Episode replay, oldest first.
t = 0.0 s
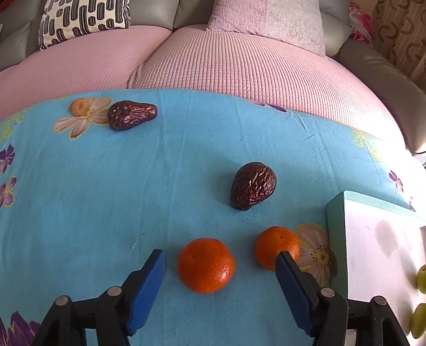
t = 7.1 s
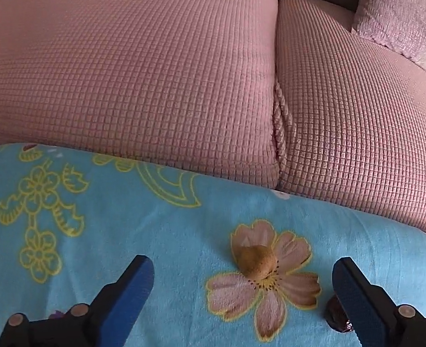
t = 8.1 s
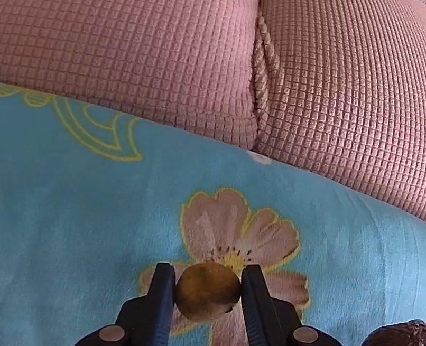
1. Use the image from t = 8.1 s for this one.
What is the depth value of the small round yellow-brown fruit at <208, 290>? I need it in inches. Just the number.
4.3
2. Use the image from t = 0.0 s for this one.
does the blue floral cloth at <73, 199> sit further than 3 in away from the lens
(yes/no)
yes
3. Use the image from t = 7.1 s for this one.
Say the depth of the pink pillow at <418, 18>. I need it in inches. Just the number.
12.1
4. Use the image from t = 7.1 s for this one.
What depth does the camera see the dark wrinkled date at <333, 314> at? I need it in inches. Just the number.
5.7
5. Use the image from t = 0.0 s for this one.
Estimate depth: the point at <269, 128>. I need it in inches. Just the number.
9.0
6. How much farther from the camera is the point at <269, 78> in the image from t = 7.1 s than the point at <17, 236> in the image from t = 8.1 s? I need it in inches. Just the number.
7.6
